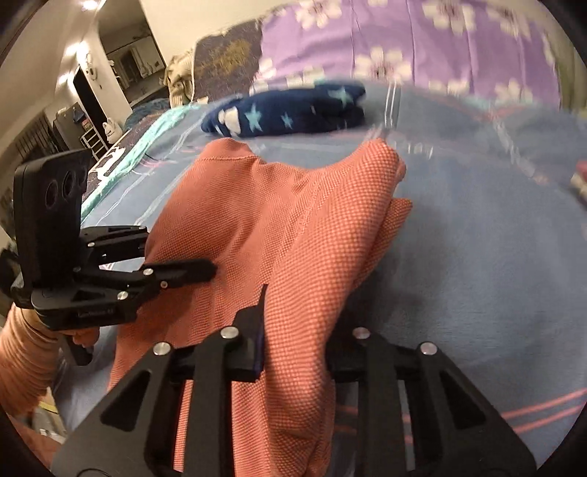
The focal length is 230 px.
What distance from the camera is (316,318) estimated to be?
0.07 m

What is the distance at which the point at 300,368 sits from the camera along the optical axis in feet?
0.23

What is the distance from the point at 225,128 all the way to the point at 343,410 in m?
0.55

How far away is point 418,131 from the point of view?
39.9 cm

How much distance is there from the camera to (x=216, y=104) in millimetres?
719

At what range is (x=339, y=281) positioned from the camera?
79 mm

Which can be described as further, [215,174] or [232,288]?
[215,174]

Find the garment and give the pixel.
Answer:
(279,228)

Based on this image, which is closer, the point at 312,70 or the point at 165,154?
the point at 165,154

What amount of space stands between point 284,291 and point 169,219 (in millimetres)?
114

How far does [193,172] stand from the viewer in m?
0.17

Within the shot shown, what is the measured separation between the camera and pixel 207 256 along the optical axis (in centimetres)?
15.5

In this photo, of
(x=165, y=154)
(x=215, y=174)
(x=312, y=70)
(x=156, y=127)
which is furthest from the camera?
(x=312, y=70)

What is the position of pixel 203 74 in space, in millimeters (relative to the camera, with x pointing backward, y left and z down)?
(-996, 535, -933)

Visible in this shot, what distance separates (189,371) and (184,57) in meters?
1.65

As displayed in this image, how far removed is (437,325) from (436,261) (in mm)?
50

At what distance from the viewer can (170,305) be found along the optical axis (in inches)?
5.45

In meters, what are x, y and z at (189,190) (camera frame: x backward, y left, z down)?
(-0.160, 0.083, -0.033)
